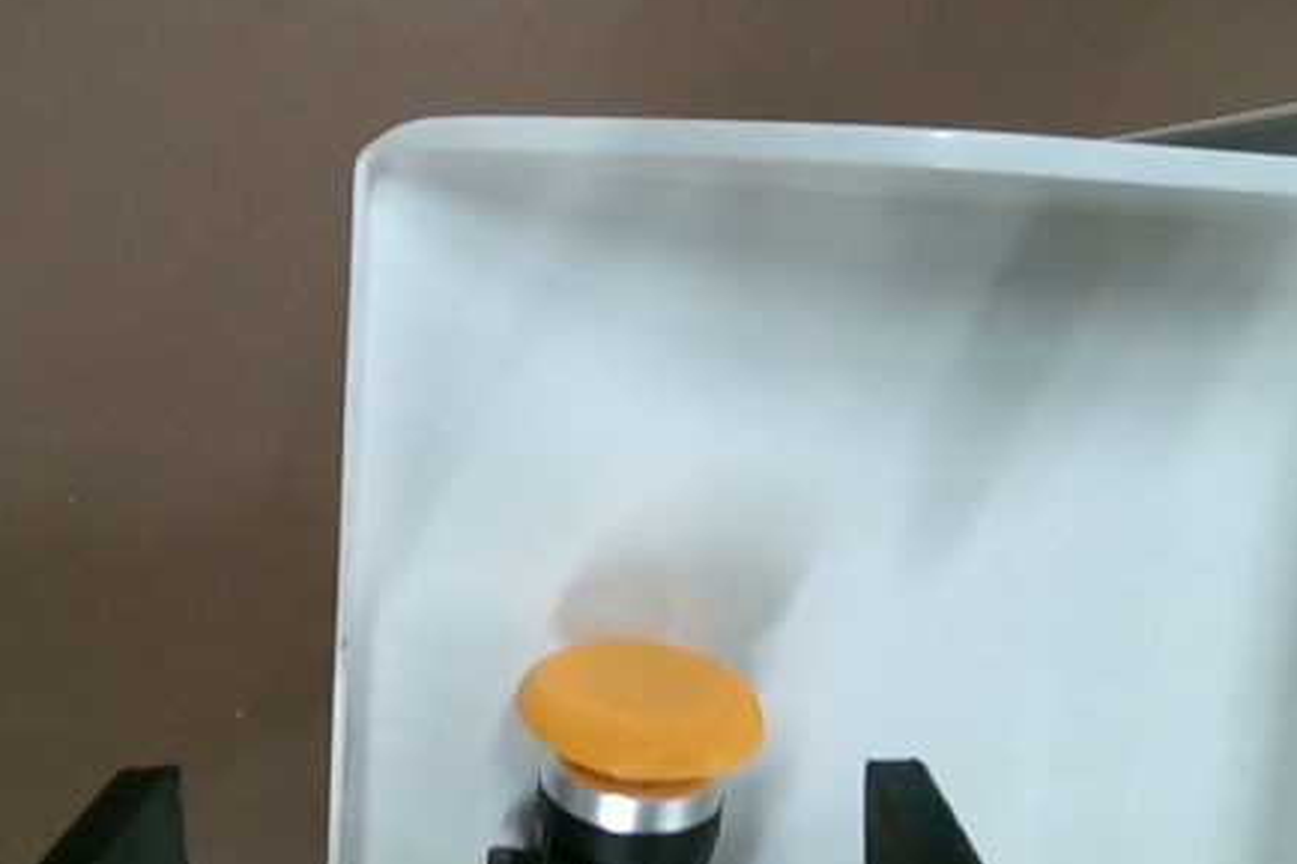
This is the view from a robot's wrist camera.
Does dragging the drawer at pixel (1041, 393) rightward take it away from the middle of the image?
Yes
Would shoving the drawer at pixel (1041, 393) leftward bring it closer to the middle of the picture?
Yes
